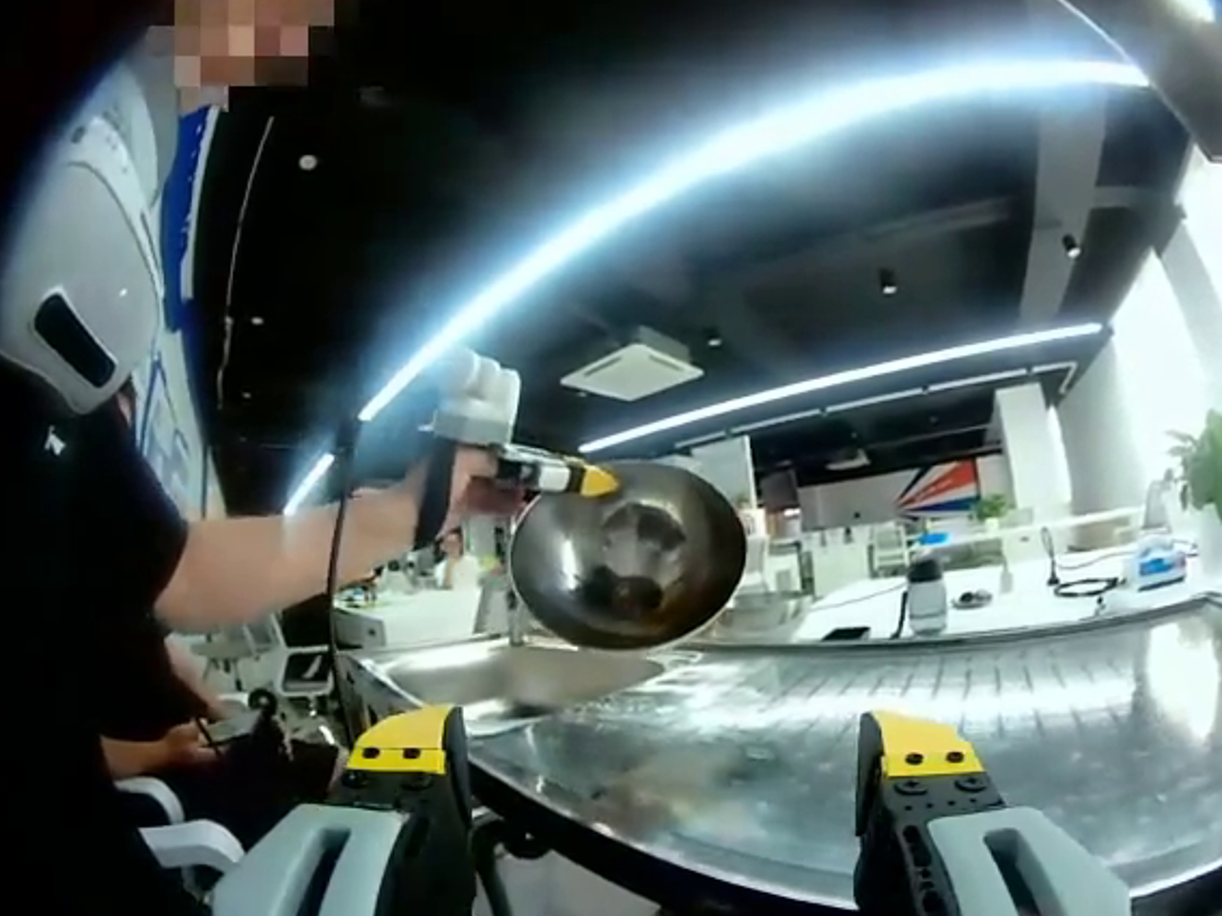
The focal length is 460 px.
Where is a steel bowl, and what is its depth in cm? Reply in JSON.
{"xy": [634, 567], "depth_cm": 42.3}
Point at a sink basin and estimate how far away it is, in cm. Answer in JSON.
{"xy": [505, 686], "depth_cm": 75.6}
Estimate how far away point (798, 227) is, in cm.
235.1
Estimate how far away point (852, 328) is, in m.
3.488
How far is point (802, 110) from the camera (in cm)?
137.1
